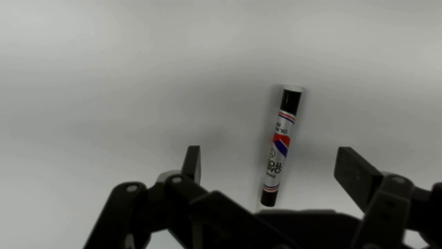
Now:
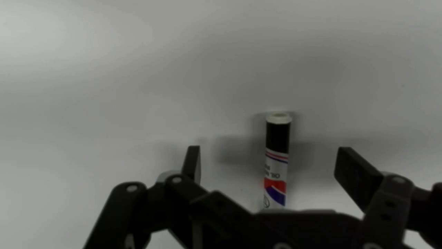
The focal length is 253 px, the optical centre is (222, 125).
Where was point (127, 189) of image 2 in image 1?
on the gripper
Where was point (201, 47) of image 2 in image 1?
[247, 27]
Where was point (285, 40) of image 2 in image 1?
[307, 32]
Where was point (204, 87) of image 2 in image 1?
[243, 57]
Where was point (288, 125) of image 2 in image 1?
[300, 95]
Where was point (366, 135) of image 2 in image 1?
[354, 114]
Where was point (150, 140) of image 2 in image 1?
[194, 91]
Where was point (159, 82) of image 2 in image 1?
[211, 47]
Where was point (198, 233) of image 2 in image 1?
on the gripper
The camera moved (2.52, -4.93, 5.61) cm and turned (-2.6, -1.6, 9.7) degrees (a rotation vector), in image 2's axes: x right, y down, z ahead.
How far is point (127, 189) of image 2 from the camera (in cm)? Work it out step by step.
Match in image 1: it moves with the camera, so can't triangulate
Estimated depth ≈ 10.6 cm
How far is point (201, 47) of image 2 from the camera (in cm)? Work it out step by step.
Match in image 1: (247, 27)
Lens distortion: small
With the camera's turn undone = (247, 27) rotated by (2.6, 1.6, -9.7) degrees = (236, 10)
Disparity in y = 10 − 47 = -37 px
Pixels from centre = 10 − 125 = -115 px
Depth = (focal length × move down − pixels from centre × move ahead) ÷ disparity = (253 × (-4.93) − (-115) × 5.61) ÷ (-37) = (-1247.29 − (-645.15)) ÷ (-37) = -602.14 ÷ (-37) = 16.3 cm
